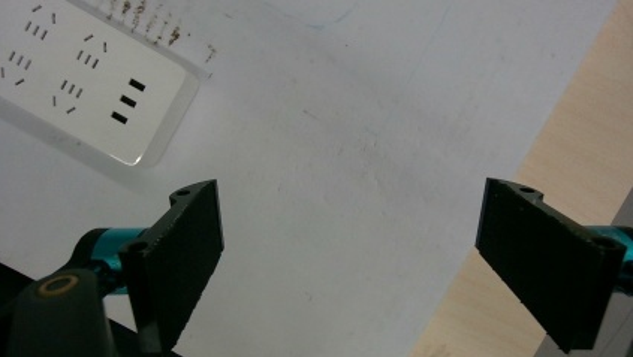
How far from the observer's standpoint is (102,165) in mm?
272

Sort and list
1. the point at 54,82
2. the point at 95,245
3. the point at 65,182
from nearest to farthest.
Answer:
the point at 95,245 < the point at 54,82 < the point at 65,182

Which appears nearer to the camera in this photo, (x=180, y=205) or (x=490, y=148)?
(x=180, y=205)

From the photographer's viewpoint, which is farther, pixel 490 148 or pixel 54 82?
pixel 490 148

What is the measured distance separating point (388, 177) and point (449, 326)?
0.149m

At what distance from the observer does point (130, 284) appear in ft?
0.208

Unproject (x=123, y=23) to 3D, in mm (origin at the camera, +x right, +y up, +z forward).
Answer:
(-160, 129, 268)

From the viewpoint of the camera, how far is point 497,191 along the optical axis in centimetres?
9.4

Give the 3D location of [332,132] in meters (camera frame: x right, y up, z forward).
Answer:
(0.014, 0.039, 0.276)

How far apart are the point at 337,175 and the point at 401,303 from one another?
12.6 centimetres

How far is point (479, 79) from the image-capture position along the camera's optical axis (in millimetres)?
278

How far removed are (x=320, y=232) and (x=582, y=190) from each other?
23.7 cm

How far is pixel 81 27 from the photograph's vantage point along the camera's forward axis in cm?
24.0

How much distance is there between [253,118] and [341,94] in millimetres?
77

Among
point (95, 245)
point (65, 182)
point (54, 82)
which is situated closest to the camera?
point (95, 245)

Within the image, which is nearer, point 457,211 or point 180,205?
point 180,205

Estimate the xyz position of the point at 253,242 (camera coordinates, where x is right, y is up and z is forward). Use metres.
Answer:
(-0.054, -0.055, 0.278)

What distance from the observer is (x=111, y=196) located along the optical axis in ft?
0.898

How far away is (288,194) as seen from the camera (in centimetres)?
27.7

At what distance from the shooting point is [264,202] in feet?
0.907

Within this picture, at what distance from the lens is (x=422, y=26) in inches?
10.82

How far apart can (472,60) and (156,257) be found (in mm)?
293

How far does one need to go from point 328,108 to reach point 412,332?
20.9cm
